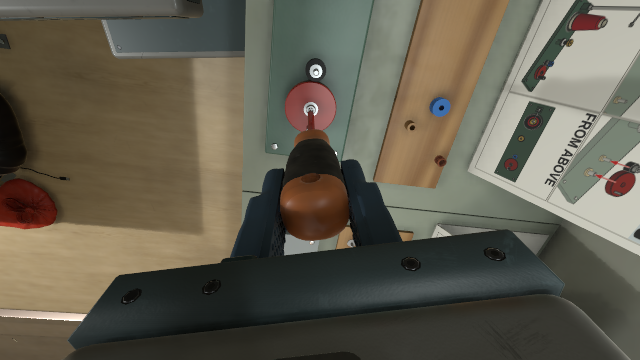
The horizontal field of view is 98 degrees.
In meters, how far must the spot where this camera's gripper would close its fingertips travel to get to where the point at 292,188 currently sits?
0.04

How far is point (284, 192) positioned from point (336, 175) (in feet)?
0.09

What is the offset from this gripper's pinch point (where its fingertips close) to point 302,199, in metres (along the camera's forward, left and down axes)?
(-0.046, 0.004, 0.009)

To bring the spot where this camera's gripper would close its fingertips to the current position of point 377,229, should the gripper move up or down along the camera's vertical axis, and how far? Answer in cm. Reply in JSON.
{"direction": "down", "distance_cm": 1.9}

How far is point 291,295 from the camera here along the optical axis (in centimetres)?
6.5

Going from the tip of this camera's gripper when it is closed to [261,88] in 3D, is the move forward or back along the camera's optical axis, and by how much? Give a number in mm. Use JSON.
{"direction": "forward", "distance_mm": 163}

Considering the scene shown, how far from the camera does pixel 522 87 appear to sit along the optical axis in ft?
1.04

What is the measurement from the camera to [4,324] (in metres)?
1.69

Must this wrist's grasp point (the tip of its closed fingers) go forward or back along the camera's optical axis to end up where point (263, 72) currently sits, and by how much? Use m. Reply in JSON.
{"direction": "forward", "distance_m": 0.155}

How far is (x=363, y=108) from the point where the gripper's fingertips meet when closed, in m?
0.21

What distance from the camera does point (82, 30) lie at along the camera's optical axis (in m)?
0.98

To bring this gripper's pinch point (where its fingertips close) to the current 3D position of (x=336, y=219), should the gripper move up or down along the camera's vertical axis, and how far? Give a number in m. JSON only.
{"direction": "down", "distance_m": 0.018}

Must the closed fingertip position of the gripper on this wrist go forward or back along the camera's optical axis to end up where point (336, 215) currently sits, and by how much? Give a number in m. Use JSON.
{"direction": "back", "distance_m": 0.042}

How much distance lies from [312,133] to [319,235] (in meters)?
0.09

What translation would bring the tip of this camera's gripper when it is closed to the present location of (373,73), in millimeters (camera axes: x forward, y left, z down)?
(160, -66, -124)

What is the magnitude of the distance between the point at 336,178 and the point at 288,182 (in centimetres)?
2.2

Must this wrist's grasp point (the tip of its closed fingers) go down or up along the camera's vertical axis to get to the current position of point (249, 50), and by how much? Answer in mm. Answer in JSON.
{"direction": "up", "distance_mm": 143}

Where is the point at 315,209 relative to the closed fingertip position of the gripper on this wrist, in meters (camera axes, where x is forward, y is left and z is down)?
(-0.046, -0.001, 0.013)

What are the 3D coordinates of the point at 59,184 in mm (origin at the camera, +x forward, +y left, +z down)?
(1258, 1180, 20)

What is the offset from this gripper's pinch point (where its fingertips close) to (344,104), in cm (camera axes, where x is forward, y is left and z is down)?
(16.2, -3.2, -8.8)
